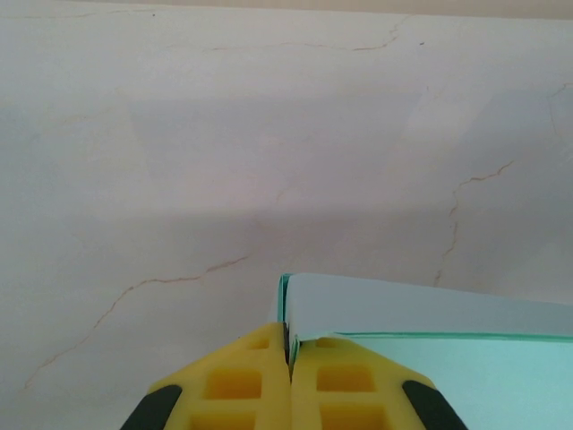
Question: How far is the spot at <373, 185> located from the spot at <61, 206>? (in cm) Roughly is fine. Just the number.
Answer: 21

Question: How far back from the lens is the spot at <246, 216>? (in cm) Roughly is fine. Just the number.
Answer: 23

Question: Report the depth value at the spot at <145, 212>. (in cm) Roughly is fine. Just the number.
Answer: 22

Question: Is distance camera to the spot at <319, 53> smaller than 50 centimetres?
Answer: yes

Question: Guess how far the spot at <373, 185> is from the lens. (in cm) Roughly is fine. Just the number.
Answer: 26

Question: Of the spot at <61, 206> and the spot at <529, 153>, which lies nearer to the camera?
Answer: spot at <61, 206>

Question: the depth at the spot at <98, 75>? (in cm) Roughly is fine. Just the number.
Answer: 28

